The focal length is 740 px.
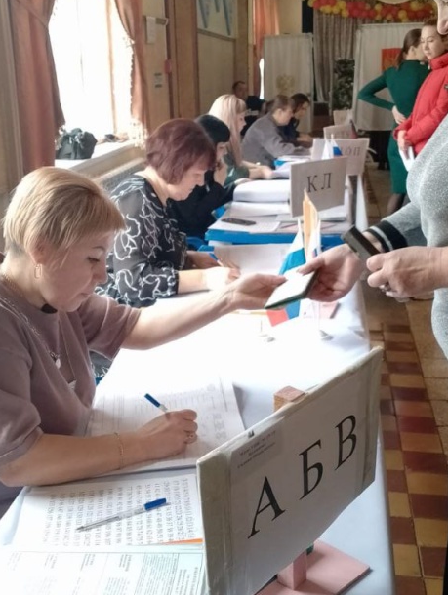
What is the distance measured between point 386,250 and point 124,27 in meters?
3.57

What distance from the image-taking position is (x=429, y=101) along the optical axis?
389 cm

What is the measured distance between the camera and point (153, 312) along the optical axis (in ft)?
5.49

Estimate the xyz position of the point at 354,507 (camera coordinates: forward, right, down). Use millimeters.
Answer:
(1102, 192, 307)

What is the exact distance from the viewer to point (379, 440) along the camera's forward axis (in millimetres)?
1049

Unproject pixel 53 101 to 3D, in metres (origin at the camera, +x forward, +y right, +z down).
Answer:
(3.39, -0.79, -0.90)

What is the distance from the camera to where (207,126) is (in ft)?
12.8

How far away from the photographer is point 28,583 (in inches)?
36.5

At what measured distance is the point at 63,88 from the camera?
4.69 meters

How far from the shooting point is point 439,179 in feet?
3.67

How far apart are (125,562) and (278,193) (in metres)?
3.29

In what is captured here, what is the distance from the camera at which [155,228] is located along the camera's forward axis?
2442mm

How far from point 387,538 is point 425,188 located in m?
0.53

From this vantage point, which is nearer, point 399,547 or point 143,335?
point 143,335

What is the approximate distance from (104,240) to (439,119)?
284 cm

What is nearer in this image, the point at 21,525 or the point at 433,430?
the point at 21,525

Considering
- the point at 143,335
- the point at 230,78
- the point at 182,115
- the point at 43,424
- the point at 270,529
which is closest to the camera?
the point at 270,529

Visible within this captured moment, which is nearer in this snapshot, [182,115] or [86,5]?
[86,5]

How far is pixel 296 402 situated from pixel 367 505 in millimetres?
375

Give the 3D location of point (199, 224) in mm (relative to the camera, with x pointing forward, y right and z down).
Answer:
(3720, -122, -367)

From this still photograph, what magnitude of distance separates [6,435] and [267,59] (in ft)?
36.7

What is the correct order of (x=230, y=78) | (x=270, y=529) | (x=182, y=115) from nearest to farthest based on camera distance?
1. (x=270, y=529)
2. (x=182, y=115)
3. (x=230, y=78)

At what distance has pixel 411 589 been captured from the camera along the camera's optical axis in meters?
2.03
